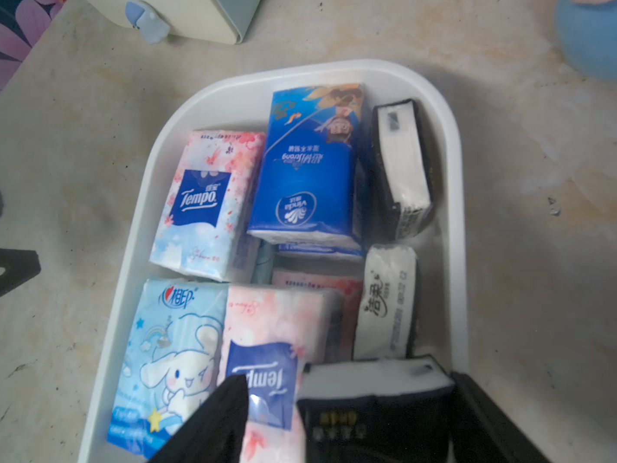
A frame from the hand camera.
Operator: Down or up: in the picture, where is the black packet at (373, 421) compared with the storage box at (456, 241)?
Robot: Down
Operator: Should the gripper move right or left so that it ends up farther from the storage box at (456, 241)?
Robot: Left
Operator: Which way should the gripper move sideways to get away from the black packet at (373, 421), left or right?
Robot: Left
